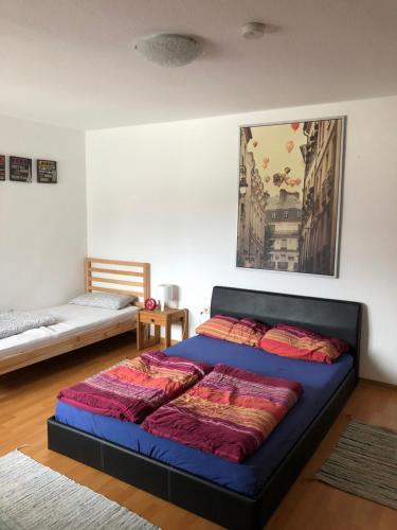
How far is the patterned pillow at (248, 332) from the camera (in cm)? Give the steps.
Edge pixels: (232, 326), (262, 336)
True size ≈ 28.4 cm
Apparent size = sqrt((262 - 232)^2 + (336 - 326)^2) = 32 px
Focal length ≈ 430 px
Distance = focal length * true size / apparent size = 430 * 28.4 / 32 = 381.6 cm
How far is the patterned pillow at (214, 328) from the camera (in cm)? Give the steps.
Edge pixels: (196, 327), (229, 334)
True size ≈ 30.6 cm
Apparent size = sqrt((229 - 196)^2 + (334 - 327)^2) = 34 px
Distance = focal length * true size / apparent size = 430 * 30.6 / 34 = 387.0 cm
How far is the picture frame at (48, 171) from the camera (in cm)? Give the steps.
Edge pixels: (47, 159), (47, 184)
True size ≈ 26.4 cm
Apparent size = 184 - 159 = 25 px
Distance = focal length * true size / apparent size = 430 * 26.4 / 25 = 454.1 cm
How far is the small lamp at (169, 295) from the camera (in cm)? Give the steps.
Edge pixels: (163, 283), (163, 310)
True size ≈ 27.6 cm
Apparent size = 310 - 283 = 27 px
Distance = focal length * true size / apparent size = 430 * 27.6 / 27 = 439.6 cm
